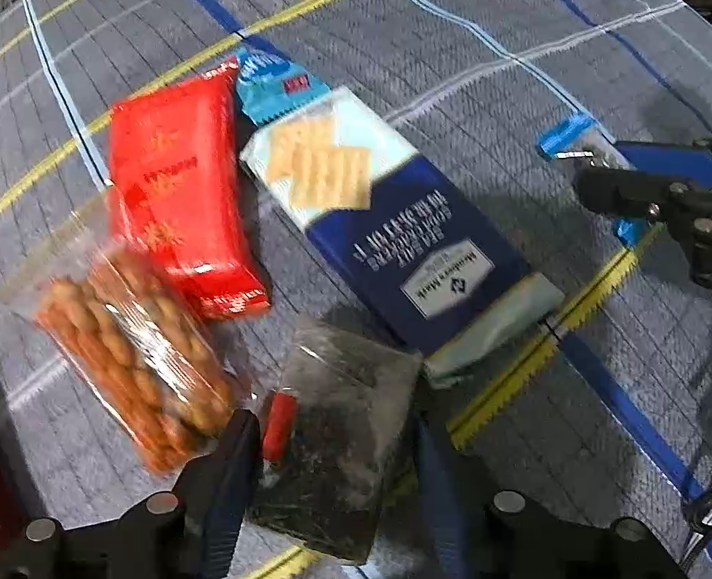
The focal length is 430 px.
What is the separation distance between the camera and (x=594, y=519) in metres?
0.114

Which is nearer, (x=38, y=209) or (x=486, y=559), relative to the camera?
(x=486, y=559)

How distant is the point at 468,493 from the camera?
0.260 ft

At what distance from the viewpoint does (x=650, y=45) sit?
8.57 inches

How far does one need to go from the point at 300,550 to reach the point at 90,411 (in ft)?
0.295

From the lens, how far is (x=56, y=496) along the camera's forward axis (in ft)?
0.381

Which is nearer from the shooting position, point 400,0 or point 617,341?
point 617,341

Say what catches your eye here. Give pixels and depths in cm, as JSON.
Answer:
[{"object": "small light-blue packet", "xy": [267, 80], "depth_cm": 15.9}, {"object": "red packet", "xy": [180, 194], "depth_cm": 14.2}, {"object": "small bag", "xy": [336, 451], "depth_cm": 10.1}, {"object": "long blue cracker pack", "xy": [396, 228], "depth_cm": 13.9}]

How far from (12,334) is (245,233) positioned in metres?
0.115

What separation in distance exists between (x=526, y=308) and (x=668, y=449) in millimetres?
83

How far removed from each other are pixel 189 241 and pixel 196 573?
107mm

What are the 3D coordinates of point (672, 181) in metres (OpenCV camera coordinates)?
(0.110, -0.039, 0.115)

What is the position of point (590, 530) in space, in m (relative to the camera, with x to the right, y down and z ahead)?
(0.048, 0.047, 0.066)

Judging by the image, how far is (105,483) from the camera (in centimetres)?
12.0

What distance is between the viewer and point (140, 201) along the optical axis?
14.2cm

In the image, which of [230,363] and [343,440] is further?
[230,363]

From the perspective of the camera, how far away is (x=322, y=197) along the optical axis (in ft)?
0.473

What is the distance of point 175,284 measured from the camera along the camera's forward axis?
133 millimetres
